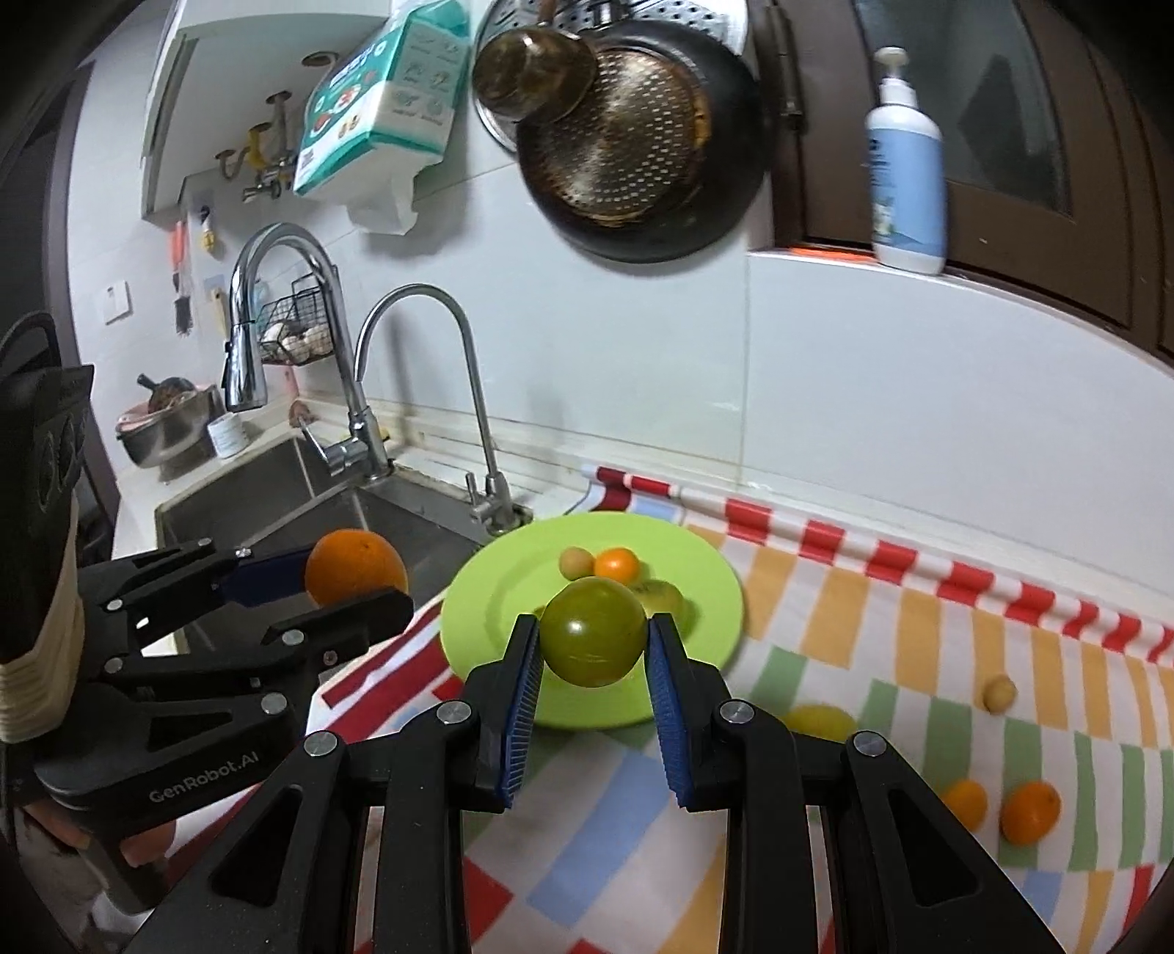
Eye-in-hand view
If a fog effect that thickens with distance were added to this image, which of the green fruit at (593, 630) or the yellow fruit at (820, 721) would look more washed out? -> the yellow fruit
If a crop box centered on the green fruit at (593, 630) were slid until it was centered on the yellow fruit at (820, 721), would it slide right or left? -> right
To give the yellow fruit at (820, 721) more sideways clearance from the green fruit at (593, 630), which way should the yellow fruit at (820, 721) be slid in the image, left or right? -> right
